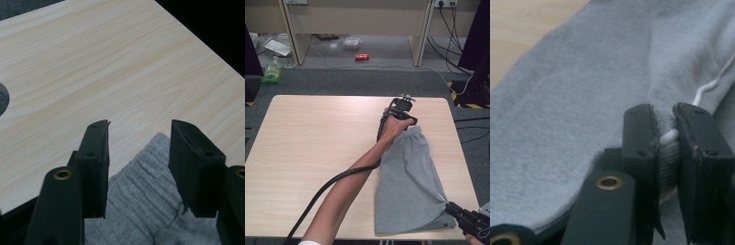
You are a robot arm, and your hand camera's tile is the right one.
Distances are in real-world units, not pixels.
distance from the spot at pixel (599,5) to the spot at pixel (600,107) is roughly 156 millimetres
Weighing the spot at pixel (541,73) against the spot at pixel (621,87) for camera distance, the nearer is the spot at pixel (621,87).
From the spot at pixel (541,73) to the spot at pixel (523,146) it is 80 millimetres.
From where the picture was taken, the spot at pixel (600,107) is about 242 millimetres away.
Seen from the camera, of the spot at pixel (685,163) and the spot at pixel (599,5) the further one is the spot at pixel (599,5).
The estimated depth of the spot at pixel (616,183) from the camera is 74 millimetres.
